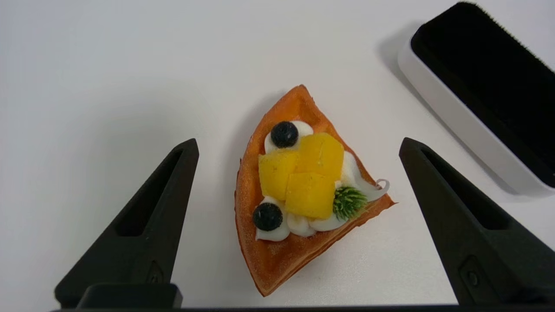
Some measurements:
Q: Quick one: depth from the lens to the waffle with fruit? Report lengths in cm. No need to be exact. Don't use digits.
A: twelve centimetres
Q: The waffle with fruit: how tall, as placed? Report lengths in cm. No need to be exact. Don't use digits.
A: six centimetres
